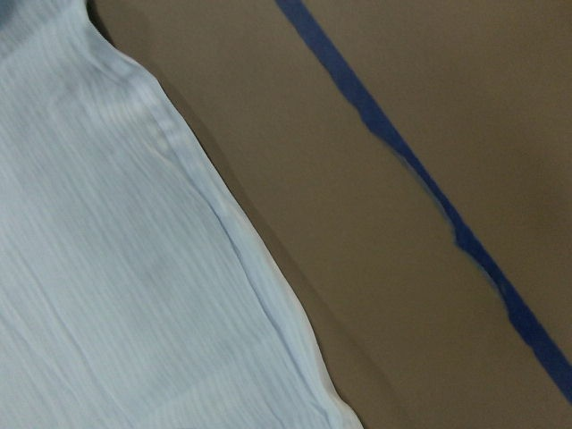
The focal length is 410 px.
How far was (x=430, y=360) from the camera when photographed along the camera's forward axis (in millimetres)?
194

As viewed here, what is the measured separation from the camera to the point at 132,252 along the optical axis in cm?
22.7

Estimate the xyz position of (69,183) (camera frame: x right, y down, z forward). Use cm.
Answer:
(-12.2, -1.7, 23.2)

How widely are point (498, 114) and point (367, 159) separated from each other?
5.8cm

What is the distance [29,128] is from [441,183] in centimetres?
22.4

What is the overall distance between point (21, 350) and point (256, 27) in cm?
23.5

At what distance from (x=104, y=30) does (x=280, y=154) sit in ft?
0.384

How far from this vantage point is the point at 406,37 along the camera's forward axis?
0.601ft

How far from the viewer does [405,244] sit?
0.192 meters

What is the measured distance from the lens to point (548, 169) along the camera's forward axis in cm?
17.4

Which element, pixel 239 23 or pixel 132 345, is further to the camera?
pixel 132 345

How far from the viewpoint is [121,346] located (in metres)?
0.233

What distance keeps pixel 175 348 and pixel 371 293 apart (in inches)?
4.33

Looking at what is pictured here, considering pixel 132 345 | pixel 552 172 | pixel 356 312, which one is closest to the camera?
pixel 552 172

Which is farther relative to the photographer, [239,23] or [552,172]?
[239,23]

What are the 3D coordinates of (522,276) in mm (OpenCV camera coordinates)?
(103, 28, 180)

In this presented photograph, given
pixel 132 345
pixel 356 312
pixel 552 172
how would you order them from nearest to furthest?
pixel 552 172 < pixel 356 312 < pixel 132 345

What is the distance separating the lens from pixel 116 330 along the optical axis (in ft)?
0.767

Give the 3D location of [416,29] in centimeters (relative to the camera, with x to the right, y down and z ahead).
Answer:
(5.7, -8.1, 18.2)

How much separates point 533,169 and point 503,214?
22 mm

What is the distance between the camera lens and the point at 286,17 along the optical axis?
19.5 cm

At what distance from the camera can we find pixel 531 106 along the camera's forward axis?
173 mm

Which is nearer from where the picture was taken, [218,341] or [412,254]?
[412,254]
